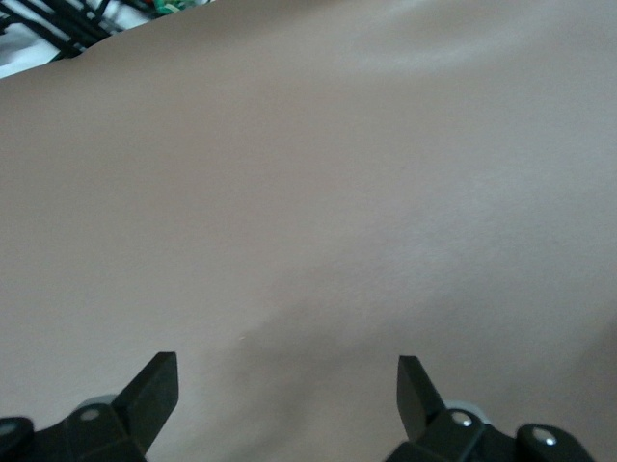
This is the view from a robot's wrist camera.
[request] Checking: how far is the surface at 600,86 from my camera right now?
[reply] approximately 31.5 cm
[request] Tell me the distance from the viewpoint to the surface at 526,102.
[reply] approximately 30.3 cm
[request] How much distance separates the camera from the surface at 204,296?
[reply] approximately 23.9 cm
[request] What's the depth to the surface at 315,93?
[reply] approximately 28.8 cm
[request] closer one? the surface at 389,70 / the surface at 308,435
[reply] the surface at 308,435
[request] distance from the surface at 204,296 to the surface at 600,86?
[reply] approximately 36.3 cm
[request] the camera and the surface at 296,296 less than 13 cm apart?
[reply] no
